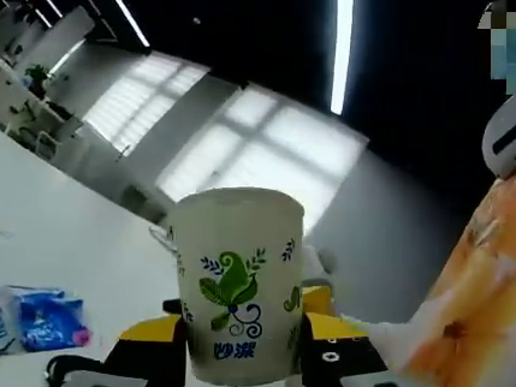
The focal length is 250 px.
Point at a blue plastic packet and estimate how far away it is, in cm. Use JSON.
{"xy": [51, 326], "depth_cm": 24.0}
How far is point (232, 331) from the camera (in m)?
0.09
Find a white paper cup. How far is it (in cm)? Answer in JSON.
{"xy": [236, 236], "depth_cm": 9.3}
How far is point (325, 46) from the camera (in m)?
2.07
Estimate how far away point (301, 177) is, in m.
2.52
